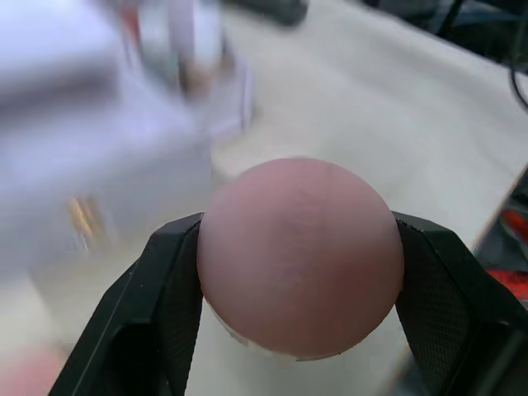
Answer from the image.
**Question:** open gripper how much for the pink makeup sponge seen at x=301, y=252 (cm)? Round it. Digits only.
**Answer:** 5

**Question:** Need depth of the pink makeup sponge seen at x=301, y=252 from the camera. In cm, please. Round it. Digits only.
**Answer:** 8

